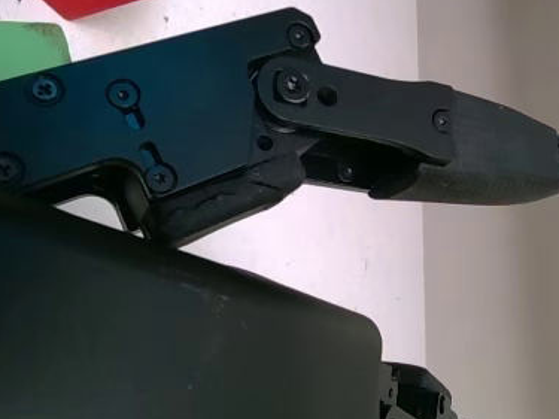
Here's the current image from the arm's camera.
Depth check: which is nearer the camera, the surface at (330, 284) or the surface at (246, 225)?
the surface at (246, 225)
how much further back is the surface at (503, 288) compared to the surface at (99, 418)
In metres, please.
0.624 meters
If I drew a straight line from the surface at (99, 418) to the surface at (512, 20), how long would it be, in metres?
0.901 meters
In terms of distance from the camera, does the surface at (33, 114) exceed the surface at (512, 20)? (yes/no)
no
Say the depth of the surface at (187, 114). In metres, please.
0.083 meters
